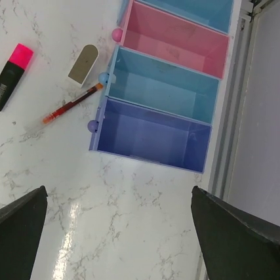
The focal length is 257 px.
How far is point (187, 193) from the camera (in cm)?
45.0
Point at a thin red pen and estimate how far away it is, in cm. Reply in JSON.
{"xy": [69, 107], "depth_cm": 40.5}
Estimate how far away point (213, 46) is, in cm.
43.0
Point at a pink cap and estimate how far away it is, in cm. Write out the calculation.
Pixel: (22, 55)
Edges: (17, 64), (26, 46)
Span in the image = √((26 − 17)² + (64 − 46)²) = 20 px
Physical span ≈ 3.1 cm
Depth = focal length × physical span / span in the image = 257 × 3.1 / 20 = 39.8 cm
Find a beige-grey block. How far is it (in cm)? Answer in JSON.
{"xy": [84, 64], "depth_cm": 38.2}
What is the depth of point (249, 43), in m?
0.533
